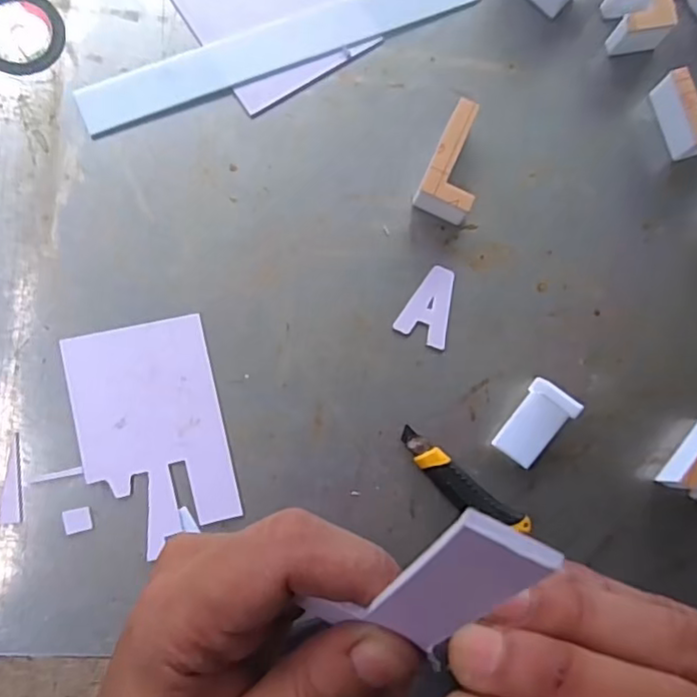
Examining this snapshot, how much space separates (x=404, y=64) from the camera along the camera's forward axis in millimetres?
702

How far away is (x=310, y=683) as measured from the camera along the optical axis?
149 mm

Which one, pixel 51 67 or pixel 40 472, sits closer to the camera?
pixel 40 472

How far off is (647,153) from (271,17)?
45.3cm

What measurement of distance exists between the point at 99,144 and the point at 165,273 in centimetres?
15.4

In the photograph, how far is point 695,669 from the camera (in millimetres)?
137

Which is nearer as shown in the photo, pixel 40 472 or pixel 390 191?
pixel 40 472

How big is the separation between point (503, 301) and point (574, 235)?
0.118 meters

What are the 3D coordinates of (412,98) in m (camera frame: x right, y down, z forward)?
(0.070, -0.274, 0.699)

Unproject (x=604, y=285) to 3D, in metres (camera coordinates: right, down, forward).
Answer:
(0.284, -0.067, 0.691)

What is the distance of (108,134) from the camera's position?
0.651m

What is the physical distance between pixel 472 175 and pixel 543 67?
0.170m

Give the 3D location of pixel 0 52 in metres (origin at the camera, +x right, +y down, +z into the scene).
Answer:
(-0.361, -0.304, 0.648)

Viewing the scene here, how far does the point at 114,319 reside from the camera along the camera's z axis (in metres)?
0.613

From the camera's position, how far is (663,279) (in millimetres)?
700

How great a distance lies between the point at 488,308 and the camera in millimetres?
668

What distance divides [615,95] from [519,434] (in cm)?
42.5

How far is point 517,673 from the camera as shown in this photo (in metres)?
0.134

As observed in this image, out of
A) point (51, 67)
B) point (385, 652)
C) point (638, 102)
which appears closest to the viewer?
point (385, 652)

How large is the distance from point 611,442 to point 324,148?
0.443 meters

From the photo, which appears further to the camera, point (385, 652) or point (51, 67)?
point (51, 67)

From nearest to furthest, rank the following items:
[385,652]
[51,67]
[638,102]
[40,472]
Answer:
[385,652] → [40,472] → [51,67] → [638,102]

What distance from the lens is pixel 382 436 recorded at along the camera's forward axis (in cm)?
62.8
